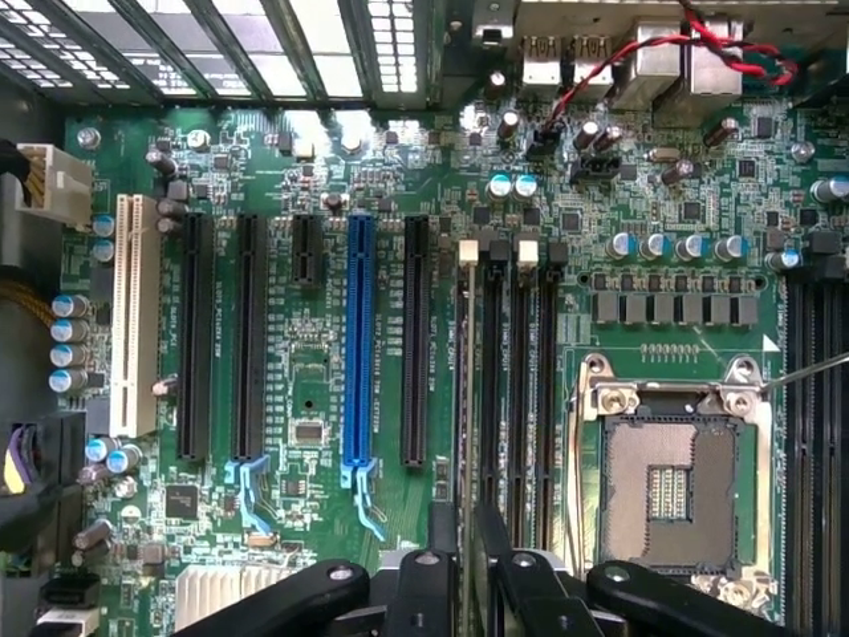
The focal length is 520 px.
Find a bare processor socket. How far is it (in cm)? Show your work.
Pixel: (671, 485)
Opposite edges: (603, 491), (734, 495)
Apparent size = sqrt((734 - 603)^2 + (495 - 491)^2) = 131 px
Physical size ≈ 5.0 cm
Depth = focal length * physical size / apparent size = 520 * 5.0 / 131 = 19.8 cm
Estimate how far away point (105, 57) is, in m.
0.17
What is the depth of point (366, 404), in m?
0.19
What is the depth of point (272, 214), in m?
0.20
